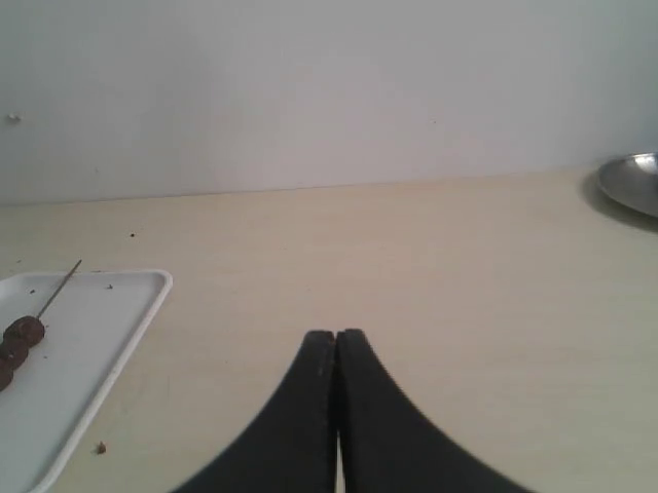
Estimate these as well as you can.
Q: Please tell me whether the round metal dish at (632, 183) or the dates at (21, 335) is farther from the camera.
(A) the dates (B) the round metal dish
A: B
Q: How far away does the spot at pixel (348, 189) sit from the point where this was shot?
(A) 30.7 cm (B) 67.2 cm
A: B
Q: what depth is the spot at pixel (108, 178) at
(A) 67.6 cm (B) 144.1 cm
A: A
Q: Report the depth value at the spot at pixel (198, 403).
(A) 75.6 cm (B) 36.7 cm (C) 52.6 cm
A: B
